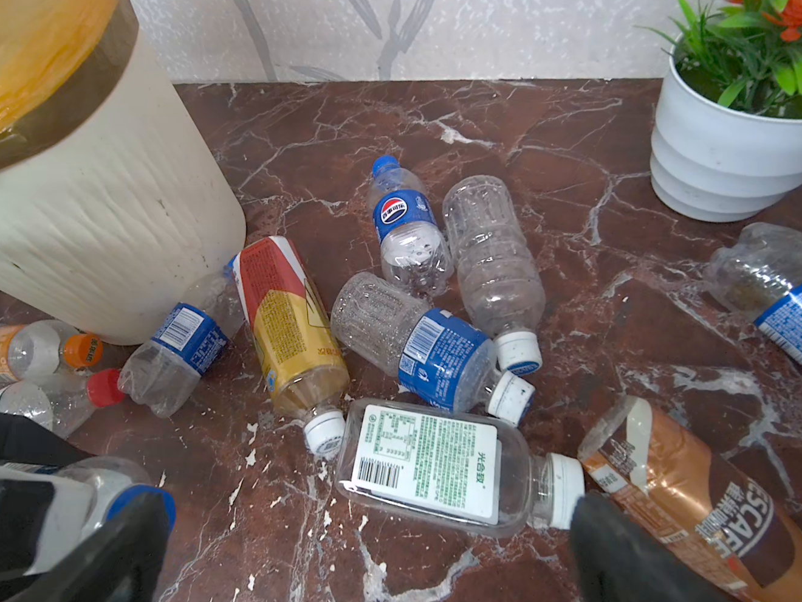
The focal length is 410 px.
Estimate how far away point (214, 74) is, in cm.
72.9
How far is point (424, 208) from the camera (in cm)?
38.0
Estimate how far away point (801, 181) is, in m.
0.302
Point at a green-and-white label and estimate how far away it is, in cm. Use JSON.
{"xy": [428, 460], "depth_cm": 27.8}
